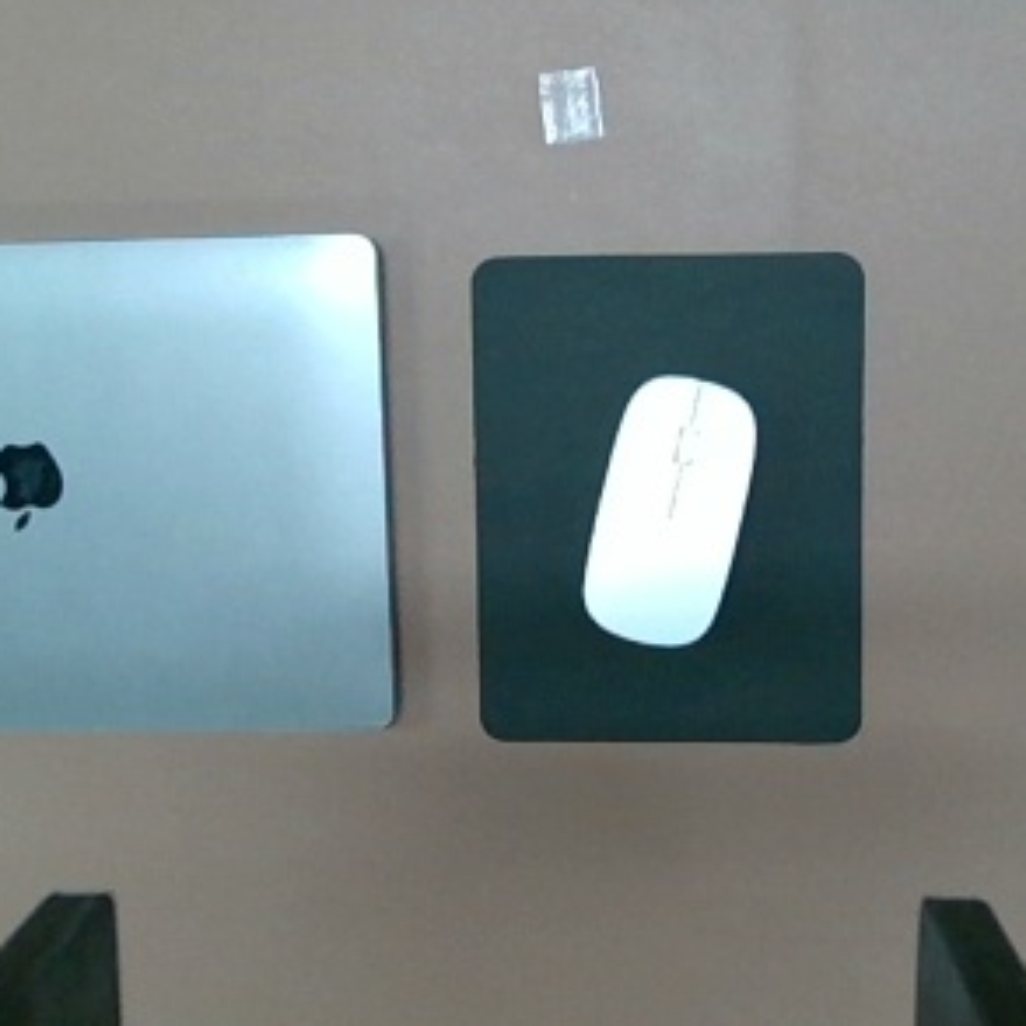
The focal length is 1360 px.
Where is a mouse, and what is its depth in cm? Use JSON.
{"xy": [677, 481], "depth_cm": 55.7}
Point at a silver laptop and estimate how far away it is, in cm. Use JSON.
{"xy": [29, 488], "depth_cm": 58.2}
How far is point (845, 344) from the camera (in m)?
0.562
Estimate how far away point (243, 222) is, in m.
0.572
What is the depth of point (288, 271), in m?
0.567
